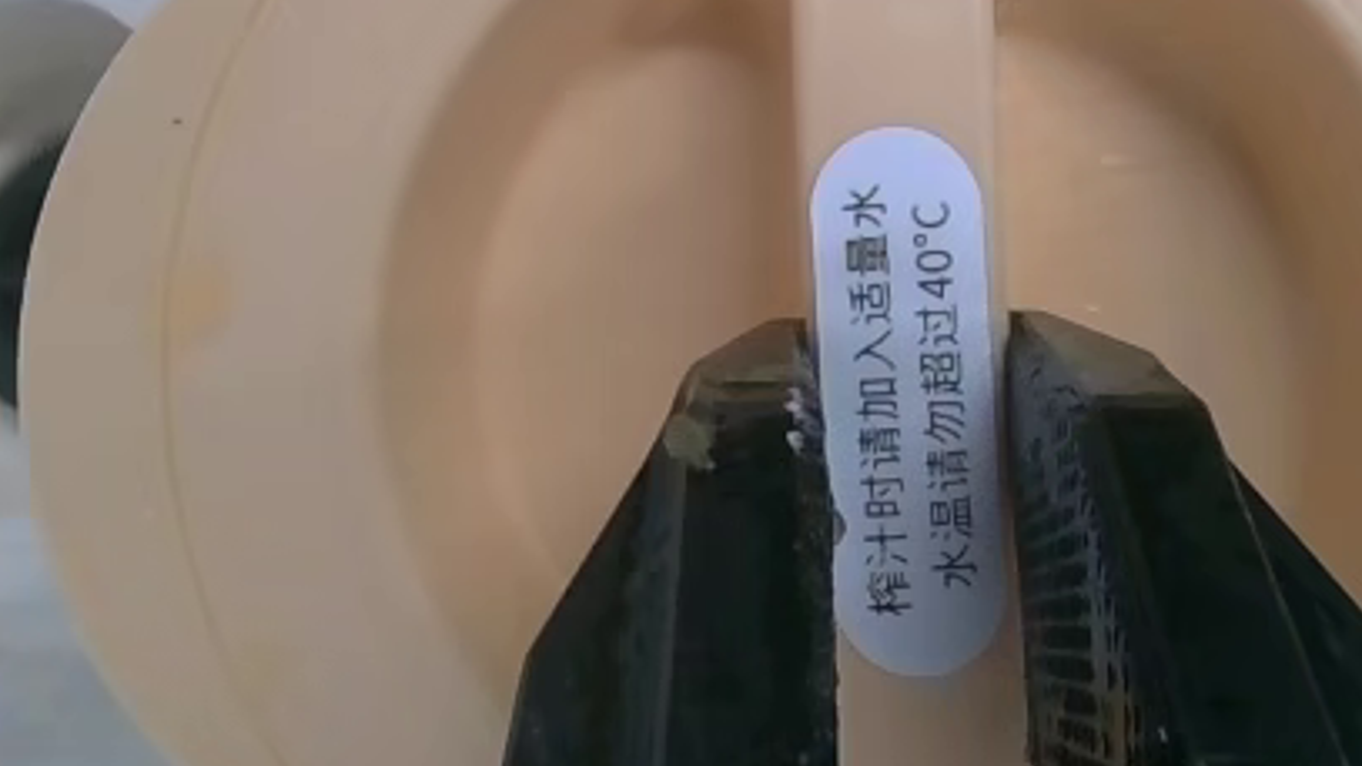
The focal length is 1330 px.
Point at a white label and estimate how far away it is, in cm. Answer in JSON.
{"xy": [895, 202], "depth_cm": 10.1}
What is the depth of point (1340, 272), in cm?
11.1
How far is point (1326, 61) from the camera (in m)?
0.108
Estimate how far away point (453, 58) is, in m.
0.110
